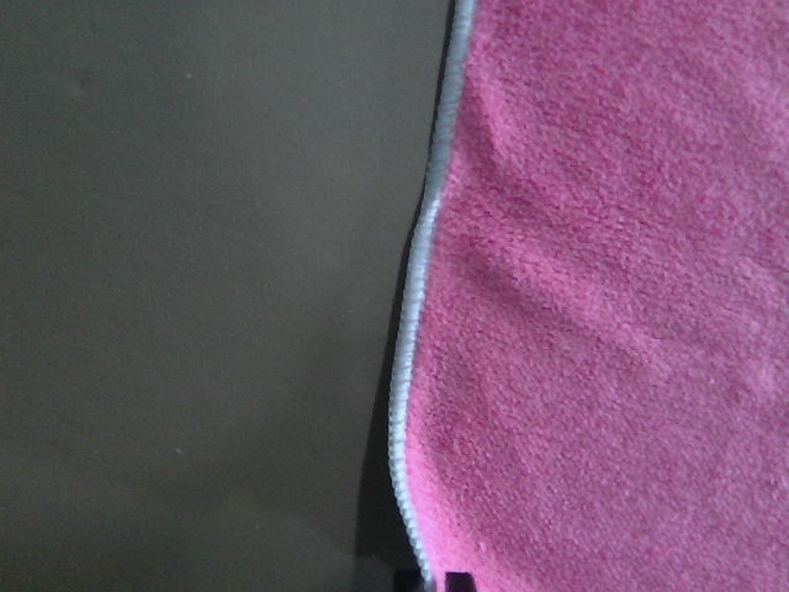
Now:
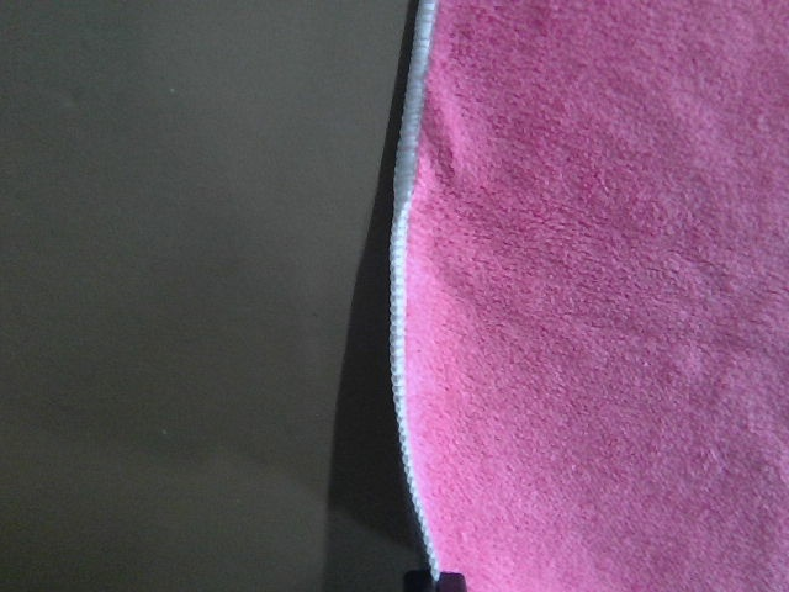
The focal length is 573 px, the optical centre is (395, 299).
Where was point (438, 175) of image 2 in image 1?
[476, 169]
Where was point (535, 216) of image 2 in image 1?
[591, 214]
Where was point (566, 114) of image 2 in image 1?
[626, 99]
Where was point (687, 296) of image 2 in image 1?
[759, 306]
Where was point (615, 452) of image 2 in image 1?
[675, 477]
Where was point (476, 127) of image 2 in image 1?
[523, 114]
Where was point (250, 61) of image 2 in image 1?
[275, 41]
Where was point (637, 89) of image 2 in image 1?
[707, 72]
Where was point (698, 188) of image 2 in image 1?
[774, 184]
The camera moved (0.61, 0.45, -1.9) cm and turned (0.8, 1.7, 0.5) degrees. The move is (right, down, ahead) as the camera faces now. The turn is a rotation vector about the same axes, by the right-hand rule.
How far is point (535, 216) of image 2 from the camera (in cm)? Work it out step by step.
Match in image 1: (591, 214)
Lens distortion: small
Without the rotation = (591, 214) rotated by (-0.8, -1.7, -0.5) degrees = (571, 221)
Shift in x = 571 - 535 = 36 px
Pixels from centre = 571 - 395 = 176 px
Depth = (focal length * move right - pixels from centre * move ahead) / shift = (573 * 0.61 - 176 * (-1.9)) / 36 = (349.53 - (-334.4)) / 36 = 683.93 / 36 = 19.0 cm
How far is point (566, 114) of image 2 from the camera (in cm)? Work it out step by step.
Match in image 1: (626, 99)
Lens distortion: small
Without the rotation = (626, 99) rotated by (-0.8, -1.7, -0.5) degrees = (604, 108)
Shift in x = 604 - 566 = 38 px
Pixels from centre = 604 - 395 = 209 px
Depth = (focal length * move right - pixels from centre * move ahead) / shift = (573 * 0.61 - 209 * (-1.9)) / 38 = (349.53 - (-397.1)) / 38 = 746.63 / 38 = 19.6 cm
